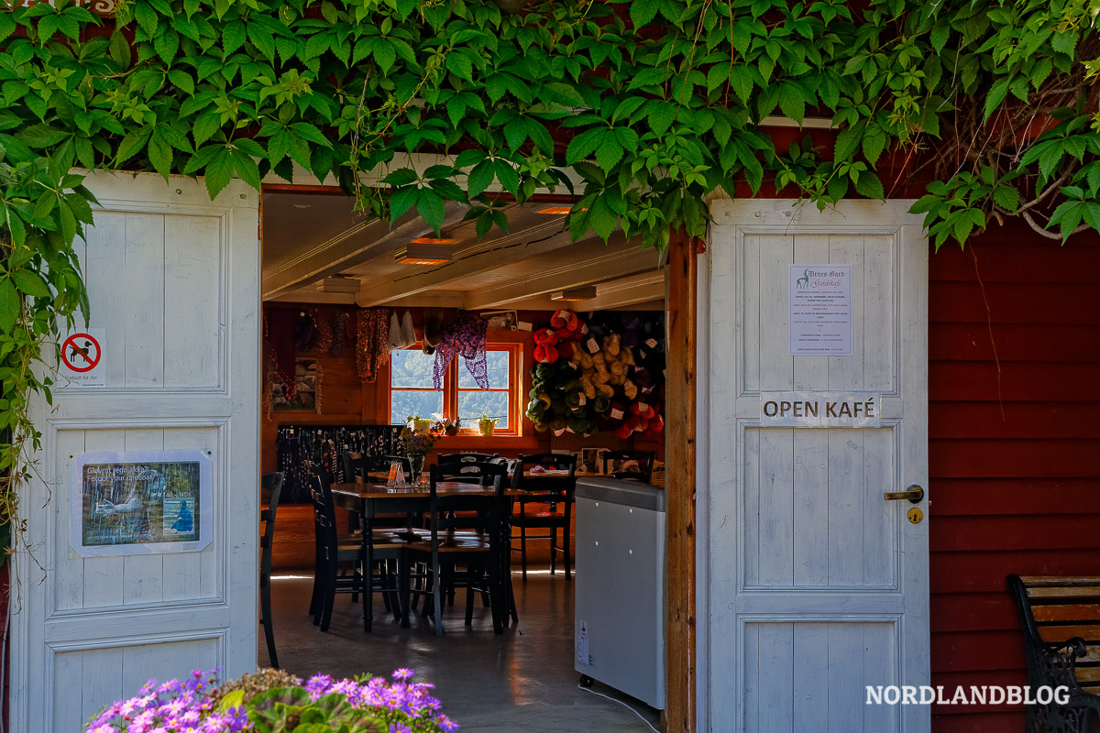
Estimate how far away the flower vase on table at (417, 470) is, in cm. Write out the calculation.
Opposite edges: (416, 452), (416, 484)
Actual size ≈ 23.8 cm
Apparent size = 484 - 452 = 32 px
Focal length ≈ 1040 px
Distance from the camera = focal length × actual size / apparent size = 1040 × 23.8 / 32 = 773.5 cm
